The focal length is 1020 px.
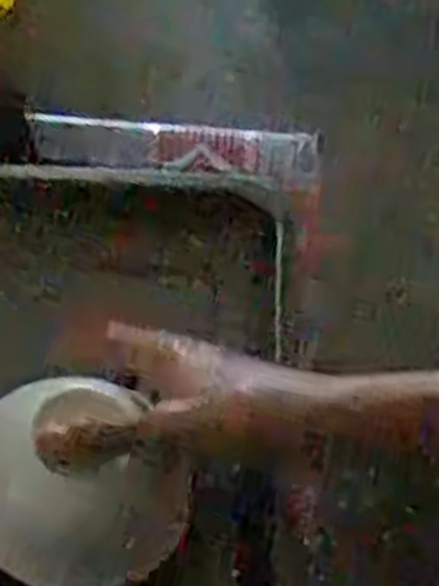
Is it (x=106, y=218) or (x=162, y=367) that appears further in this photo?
(x=106, y=218)

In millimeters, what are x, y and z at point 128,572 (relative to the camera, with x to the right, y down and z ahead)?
(-39, 119, 443)

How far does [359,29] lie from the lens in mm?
1955

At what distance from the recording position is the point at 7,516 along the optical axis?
46.4 cm

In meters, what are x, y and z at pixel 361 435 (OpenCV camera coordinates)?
(0.058, 0.058, 0.437)

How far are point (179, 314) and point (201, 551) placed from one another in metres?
0.231

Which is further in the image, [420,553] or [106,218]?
[106,218]

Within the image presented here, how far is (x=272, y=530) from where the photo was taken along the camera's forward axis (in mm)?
440

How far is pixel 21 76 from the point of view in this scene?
5.813 ft

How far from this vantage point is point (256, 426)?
446mm

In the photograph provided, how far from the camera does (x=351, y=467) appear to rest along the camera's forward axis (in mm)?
436

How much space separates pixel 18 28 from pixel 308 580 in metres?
1.473

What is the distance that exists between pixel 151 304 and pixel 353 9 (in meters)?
1.417

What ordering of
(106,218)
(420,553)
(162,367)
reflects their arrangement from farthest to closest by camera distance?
1. (106,218)
2. (162,367)
3. (420,553)

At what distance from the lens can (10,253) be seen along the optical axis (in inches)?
24.92

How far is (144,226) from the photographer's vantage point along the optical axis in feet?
2.059

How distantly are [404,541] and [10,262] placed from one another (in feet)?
1.038

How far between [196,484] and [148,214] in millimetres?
224

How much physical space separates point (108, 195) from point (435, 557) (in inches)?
11.60

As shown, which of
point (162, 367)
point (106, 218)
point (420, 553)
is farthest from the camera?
point (106, 218)

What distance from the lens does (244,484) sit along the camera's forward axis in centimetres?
44.5

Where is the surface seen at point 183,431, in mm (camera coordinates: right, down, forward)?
(-16, 60, 450)
